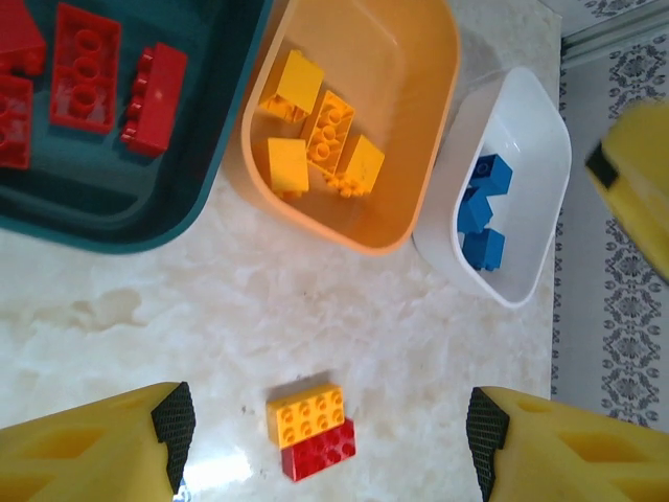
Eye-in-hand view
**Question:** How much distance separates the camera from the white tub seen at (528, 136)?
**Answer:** 514 mm

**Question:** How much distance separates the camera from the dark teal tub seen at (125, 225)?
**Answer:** 265 mm

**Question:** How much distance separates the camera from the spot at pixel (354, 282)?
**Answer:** 386 mm

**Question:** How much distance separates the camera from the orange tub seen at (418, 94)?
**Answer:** 390 mm

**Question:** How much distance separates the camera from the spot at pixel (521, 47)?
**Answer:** 555 mm

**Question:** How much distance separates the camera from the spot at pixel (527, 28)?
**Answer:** 566 mm

